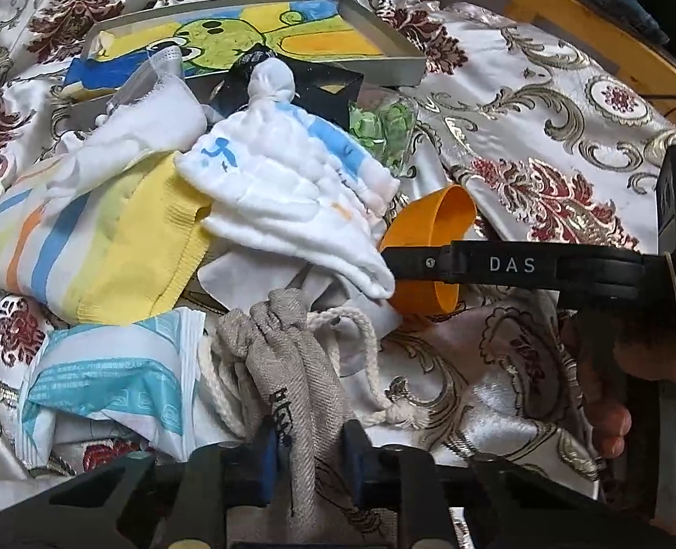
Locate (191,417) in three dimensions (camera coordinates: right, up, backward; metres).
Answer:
(-0.051, -0.049, -0.134)

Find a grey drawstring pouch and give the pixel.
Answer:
(288, 359)

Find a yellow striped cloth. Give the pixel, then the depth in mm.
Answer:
[85,242], 175 mm

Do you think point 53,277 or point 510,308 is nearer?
point 53,277

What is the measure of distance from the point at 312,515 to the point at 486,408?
0.098m

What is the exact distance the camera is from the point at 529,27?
16.60 inches

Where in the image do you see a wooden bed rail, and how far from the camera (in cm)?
[614,42], 41.7 cm

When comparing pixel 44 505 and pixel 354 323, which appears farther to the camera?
pixel 354 323

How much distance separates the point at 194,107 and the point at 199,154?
62 millimetres

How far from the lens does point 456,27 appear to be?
45.1 cm

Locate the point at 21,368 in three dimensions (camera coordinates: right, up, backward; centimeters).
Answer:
(-14.9, -3.9, -15.1)

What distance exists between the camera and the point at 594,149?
384 mm

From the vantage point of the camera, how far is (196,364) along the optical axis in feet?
0.479

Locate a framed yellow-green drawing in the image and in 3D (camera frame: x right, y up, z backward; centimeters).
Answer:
[252, 36], at (-10.1, 30.5, -45.8)

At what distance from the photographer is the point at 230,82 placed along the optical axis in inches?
11.56

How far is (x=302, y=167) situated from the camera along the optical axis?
8.83 inches

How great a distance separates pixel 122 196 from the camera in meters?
0.183

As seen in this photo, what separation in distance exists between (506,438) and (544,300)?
0.386 ft

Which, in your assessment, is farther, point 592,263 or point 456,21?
point 456,21

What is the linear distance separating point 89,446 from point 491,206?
32.5 centimetres

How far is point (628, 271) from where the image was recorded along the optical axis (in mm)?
135

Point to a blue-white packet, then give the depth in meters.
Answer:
(107,387), 0.123 meters
